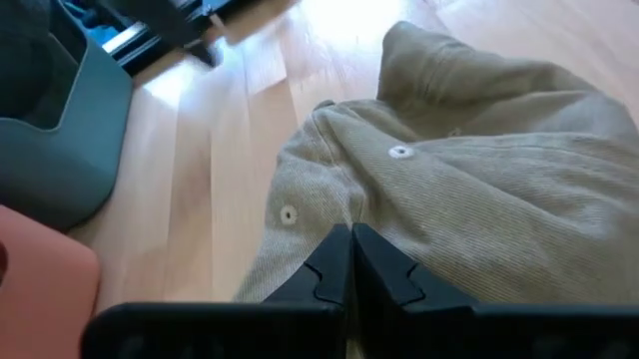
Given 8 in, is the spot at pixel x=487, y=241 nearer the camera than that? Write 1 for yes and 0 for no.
1

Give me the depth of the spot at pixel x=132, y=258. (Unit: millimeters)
About 286 mm.

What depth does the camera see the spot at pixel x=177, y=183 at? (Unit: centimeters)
About 30.7 cm.

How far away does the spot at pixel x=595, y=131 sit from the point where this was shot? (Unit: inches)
About 4.8 in.

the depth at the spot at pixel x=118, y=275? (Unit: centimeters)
About 28.3 cm.

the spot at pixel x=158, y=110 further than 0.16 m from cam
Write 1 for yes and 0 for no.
1

